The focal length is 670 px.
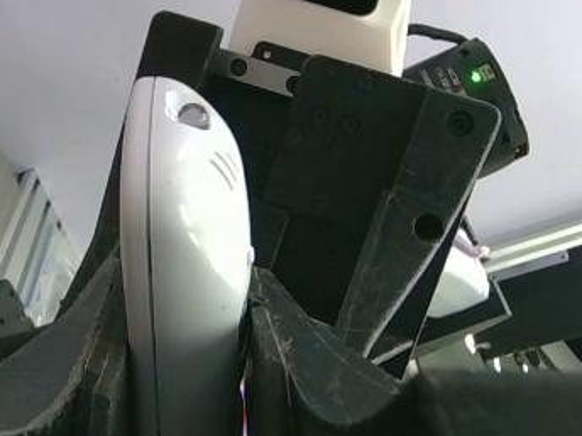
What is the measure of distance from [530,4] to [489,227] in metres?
0.278

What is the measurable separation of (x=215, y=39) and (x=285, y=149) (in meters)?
0.041

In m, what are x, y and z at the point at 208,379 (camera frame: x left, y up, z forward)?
(0.013, -0.025, 0.103)

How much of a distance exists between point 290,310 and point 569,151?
80.5 cm

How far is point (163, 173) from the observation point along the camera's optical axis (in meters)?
0.093

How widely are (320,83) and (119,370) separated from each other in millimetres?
135

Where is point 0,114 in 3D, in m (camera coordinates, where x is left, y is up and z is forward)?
(0.307, 0.110, 0.668)

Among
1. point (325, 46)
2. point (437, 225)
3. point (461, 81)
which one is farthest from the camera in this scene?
point (461, 81)

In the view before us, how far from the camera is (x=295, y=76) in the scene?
0.709ft

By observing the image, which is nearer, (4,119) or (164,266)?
(164,266)

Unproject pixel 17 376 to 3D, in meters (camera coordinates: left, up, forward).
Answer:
(0.034, -0.020, 0.081)

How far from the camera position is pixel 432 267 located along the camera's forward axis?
0.211 metres

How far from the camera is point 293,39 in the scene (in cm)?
22.6

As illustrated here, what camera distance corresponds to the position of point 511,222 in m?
0.879

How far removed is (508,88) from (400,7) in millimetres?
79

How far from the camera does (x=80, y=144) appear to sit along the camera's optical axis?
70.5 cm

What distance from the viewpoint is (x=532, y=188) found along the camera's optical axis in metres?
0.858

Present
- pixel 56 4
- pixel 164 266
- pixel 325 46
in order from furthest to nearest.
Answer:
pixel 56 4, pixel 325 46, pixel 164 266

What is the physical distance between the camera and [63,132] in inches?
27.33

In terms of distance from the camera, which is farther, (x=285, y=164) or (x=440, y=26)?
(x=440, y=26)

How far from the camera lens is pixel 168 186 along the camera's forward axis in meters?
0.092

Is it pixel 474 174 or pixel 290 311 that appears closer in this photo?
pixel 290 311

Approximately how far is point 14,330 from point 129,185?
1.618ft
